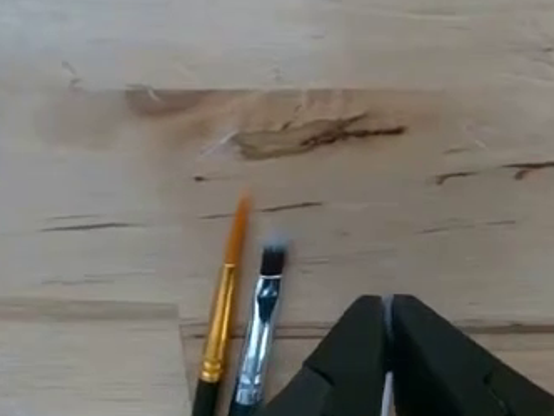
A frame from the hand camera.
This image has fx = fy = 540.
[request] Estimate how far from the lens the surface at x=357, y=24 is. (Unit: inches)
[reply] About 3.4 inches from the camera.
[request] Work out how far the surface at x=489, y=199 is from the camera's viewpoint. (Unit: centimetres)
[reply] I'd say 9.2 centimetres.
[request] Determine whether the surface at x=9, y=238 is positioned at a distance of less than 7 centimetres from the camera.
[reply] No
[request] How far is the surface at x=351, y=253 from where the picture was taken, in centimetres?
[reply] About 10.1 centimetres from the camera.
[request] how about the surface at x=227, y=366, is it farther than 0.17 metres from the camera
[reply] No
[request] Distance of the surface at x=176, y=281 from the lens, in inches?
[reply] The depth is 4.3 inches.
